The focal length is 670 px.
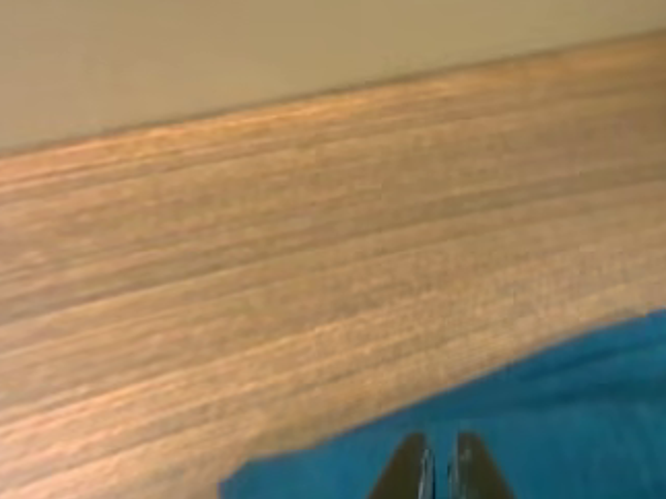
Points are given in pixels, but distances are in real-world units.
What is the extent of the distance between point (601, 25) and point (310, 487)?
34.1cm

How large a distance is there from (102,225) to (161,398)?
0.092 meters

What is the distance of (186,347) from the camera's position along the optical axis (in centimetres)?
30.0

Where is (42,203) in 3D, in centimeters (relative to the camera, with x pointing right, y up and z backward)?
(-13.3, 2.2, -33.8)

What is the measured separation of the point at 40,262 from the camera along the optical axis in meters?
0.321

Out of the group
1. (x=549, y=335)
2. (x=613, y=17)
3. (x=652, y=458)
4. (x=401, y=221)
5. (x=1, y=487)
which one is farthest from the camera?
(x=613, y=17)

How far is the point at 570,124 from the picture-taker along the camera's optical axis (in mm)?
379

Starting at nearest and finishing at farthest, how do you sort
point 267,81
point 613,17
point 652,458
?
point 652,458 → point 267,81 → point 613,17

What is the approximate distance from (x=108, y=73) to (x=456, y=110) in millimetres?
182

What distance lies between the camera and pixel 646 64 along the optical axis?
41.1 cm

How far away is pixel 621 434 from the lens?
230 mm

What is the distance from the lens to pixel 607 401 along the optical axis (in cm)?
23.8

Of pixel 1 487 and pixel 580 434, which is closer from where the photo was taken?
pixel 580 434

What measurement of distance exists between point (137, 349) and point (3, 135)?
5.08 inches

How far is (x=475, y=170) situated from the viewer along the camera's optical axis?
14.06 inches

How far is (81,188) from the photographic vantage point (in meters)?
0.343

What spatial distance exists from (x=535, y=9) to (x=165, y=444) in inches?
11.83

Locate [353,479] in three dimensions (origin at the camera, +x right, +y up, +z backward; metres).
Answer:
(0.008, -0.075, -0.222)

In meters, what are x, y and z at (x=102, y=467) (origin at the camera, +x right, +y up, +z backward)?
(-0.085, -0.082, -0.273)

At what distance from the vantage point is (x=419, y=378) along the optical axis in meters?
0.292

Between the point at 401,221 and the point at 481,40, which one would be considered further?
the point at 481,40

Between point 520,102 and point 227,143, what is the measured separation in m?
0.171
